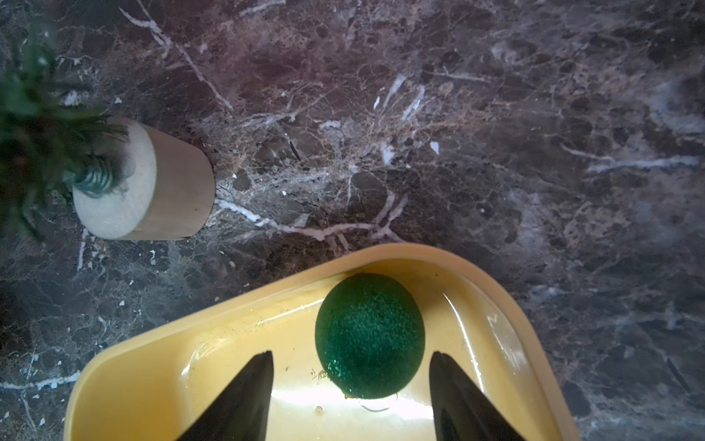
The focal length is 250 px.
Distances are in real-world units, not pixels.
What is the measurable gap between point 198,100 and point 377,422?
10.37 inches

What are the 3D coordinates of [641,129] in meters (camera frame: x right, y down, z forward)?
(0.159, -0.050, 0.134)

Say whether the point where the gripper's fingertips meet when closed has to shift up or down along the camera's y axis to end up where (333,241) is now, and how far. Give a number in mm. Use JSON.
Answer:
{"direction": "up", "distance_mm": 41}

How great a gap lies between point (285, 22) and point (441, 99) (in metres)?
0.136

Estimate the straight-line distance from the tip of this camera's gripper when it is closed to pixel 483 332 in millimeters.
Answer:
82

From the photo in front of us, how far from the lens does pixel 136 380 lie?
0.154m

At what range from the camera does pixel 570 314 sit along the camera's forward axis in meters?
0.137

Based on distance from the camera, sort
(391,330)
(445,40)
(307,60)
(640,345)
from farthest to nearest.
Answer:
(307,60)
(445,40)
(640,345)
(391,330)

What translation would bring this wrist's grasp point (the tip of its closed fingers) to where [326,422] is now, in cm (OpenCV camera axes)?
(-1.5, 6.6, 6.3)

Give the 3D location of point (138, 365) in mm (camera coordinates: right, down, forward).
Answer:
(-128, 78, 149)

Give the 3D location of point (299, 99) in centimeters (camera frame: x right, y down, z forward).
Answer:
(-3.8, -9.0, 18.7)

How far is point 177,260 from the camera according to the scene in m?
0.205

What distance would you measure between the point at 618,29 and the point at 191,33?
30.5 centimetres

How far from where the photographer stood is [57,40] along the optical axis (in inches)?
10.30

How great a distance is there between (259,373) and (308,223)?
0.107 meters

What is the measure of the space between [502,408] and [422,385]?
0.041m

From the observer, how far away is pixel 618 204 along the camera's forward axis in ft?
0.442

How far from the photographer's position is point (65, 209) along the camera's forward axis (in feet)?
0.800

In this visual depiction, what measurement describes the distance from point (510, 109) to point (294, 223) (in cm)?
15.6

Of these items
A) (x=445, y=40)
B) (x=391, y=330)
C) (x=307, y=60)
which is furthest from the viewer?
(x=307, y=60)

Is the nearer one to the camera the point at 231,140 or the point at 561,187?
the point at 561,187

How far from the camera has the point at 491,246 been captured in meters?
0.149

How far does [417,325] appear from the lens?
11.3cm

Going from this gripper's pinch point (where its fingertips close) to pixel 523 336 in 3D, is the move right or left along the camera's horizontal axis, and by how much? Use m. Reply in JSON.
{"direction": "right", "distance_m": 0.060}

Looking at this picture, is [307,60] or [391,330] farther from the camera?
[307,60]

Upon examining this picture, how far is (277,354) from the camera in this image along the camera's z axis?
6.72 inches

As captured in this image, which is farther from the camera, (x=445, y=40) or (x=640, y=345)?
(x=445, y=40)
